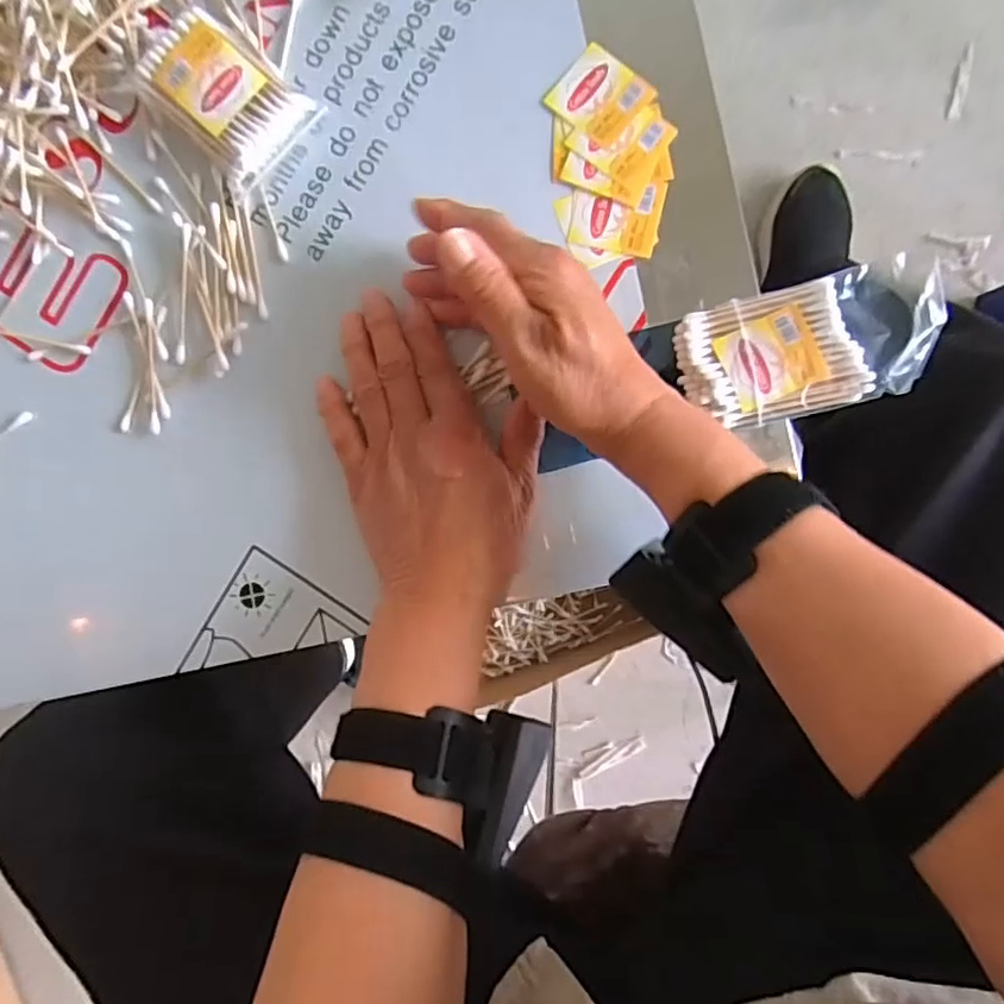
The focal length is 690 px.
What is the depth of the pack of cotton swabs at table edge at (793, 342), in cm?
33.6
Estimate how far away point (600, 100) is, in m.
0.352
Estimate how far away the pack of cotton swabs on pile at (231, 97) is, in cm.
35.8
